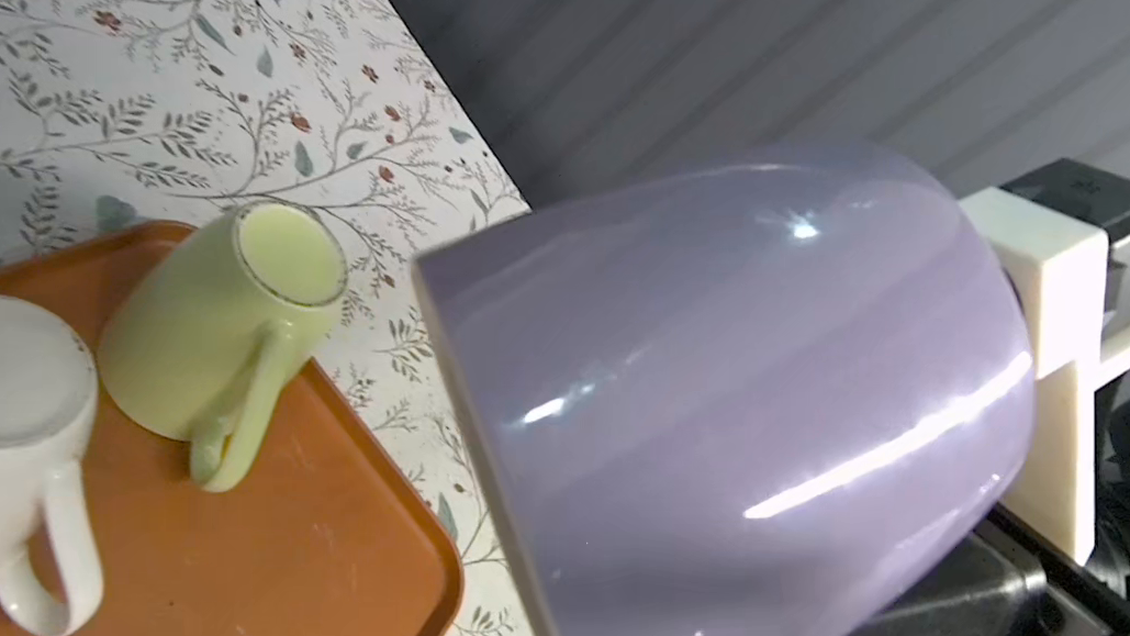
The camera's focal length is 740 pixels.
**If I pad the canvas so the pale green mug ends up centred, which side needs the extra padding, right or left?**
Left

**If this image were projected onto a see-through screen, is the pale green mug on the left or right for viewers on the projector's side?**
Left

